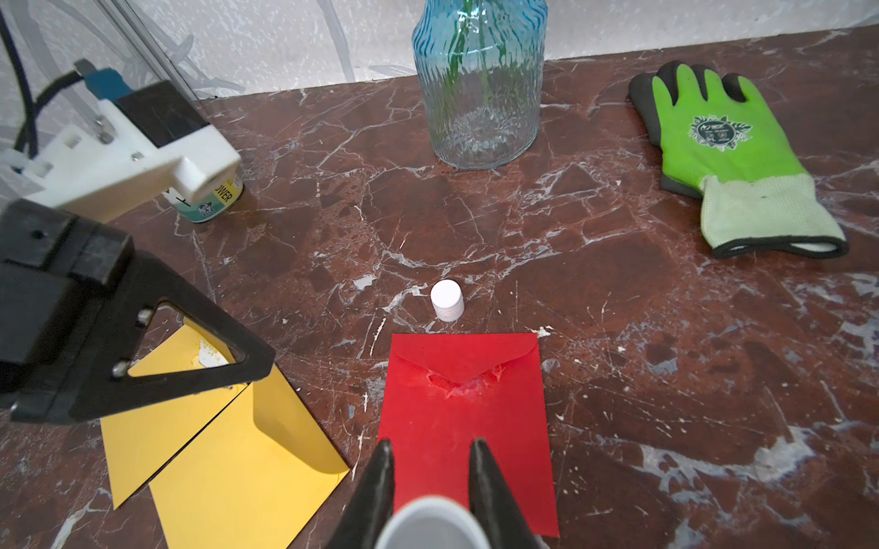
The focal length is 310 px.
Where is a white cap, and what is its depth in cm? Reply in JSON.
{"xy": [447, 298], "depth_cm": 23.4}
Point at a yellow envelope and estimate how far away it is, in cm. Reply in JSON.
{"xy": [245, 485], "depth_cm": 20.9}
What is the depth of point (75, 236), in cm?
10.8
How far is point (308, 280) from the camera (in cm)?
30.1
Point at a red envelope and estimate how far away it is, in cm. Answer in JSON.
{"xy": [465, 384], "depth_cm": 21.3}
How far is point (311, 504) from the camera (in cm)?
19.4
